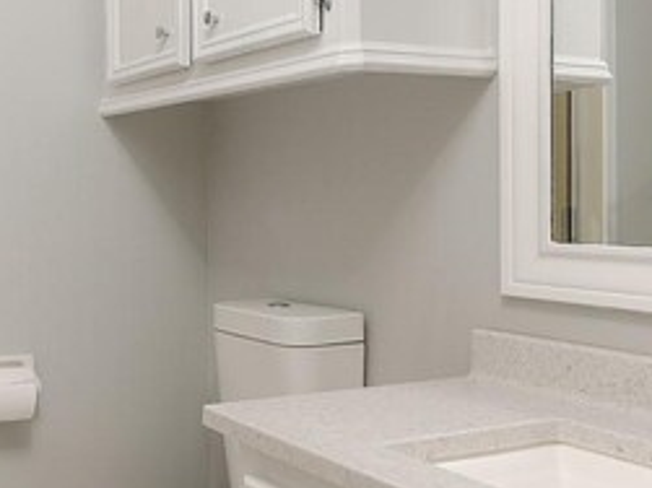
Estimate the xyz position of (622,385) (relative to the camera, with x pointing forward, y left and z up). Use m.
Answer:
(1.40, -0.41, -0.20)

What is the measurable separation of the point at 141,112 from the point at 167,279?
430 mm

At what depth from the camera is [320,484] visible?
1.16 meters

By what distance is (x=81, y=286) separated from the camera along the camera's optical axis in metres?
2.29

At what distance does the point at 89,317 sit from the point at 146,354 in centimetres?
19

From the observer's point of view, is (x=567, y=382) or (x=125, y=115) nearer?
(x=567, y=382)

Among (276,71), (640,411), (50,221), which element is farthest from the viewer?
(50,221)

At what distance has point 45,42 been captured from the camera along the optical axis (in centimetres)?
221

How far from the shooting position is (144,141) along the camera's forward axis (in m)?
2.38

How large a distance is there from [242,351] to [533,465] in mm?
826

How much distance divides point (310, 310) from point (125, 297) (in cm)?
60

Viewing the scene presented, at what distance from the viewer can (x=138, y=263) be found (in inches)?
93.8

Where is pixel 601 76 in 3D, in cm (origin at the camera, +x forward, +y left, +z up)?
(146, -41, 25)

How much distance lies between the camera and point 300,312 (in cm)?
195

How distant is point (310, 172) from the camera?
2.06 m

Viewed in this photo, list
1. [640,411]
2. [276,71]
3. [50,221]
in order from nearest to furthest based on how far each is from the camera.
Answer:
1. [640,411]
2. [276,71]
3. [50,221]

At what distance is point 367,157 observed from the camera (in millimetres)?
1879

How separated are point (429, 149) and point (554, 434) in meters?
0.60

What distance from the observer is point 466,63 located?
1560 millimetres

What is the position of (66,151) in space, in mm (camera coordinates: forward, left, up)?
(2255, 631, 224)

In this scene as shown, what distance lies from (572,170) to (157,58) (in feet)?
3.06

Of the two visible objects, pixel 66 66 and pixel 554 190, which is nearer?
pixel 554 190

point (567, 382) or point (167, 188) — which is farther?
point (167, 188)
